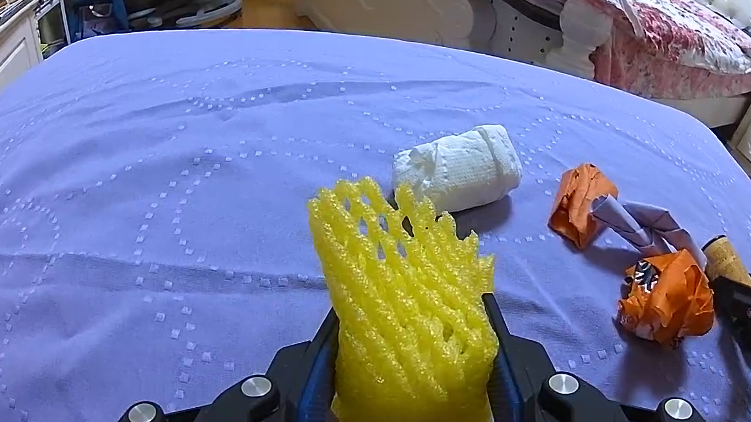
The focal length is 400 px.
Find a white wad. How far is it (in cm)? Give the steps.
Location: (459, 167)
Opposite edges: (444, 136), (467, 209)
Apparent span = sqrt((467 - 444)^2 + (209 - 136)^2) = 77 px
Physical span: about 3.5 cm
Distance from the camera = focal length * physical span / apparent span = 400 * 3.5 / 77 = 18.2 cm
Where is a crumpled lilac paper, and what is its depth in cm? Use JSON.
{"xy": [646, 225], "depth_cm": 17.9}
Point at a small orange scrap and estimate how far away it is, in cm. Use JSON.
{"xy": [581, 206], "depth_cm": 19.2}
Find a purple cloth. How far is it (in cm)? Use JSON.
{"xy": [149, 200], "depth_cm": 16.7}
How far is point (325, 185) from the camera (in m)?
0.194
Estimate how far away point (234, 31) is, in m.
0.329
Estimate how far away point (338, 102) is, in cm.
25.2
